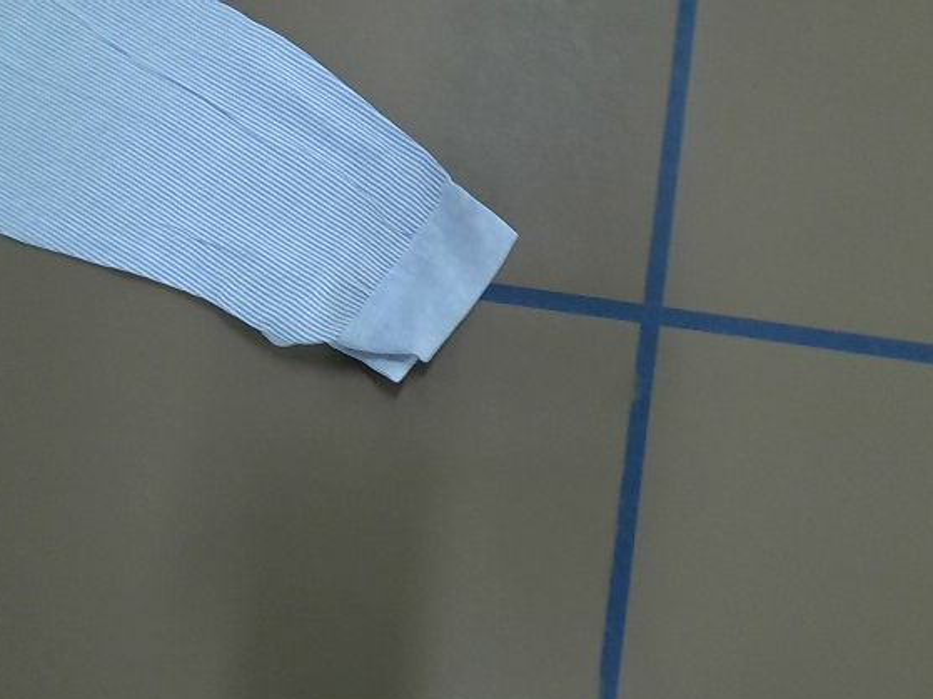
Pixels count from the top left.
(1) How long is the cuff at x=433, y=287, measured along its longest visible side? Use a full sentence.
Solution: The estimated length of the cuff at x=433, y=287 is 10.2cm.
(2) Would a ruler show the cuff at x=433, y=287 as wider than 3cm?
Solution: yep
